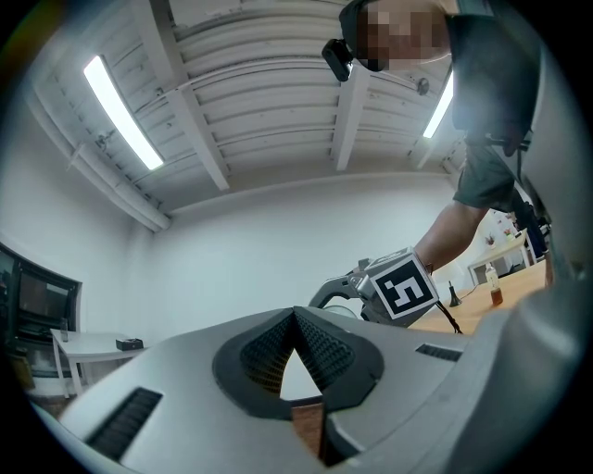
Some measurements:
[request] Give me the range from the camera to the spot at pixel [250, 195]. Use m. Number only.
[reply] 1.80
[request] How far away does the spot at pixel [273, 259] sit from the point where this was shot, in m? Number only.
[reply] 1.45
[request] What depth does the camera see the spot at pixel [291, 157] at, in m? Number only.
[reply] 1.67
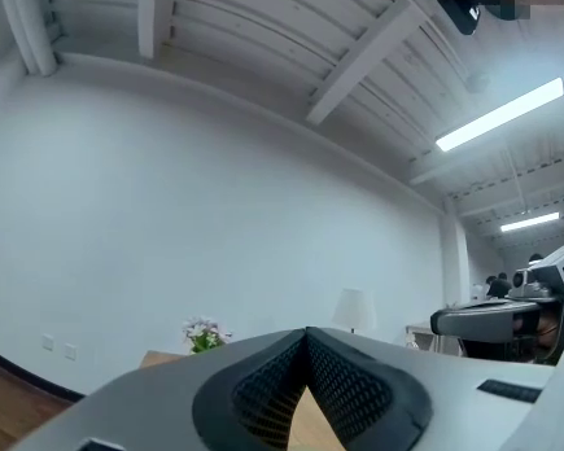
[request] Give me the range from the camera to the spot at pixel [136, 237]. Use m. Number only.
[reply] 1.13
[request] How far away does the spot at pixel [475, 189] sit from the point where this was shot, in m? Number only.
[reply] 2.21
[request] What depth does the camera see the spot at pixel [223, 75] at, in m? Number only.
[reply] 1.41
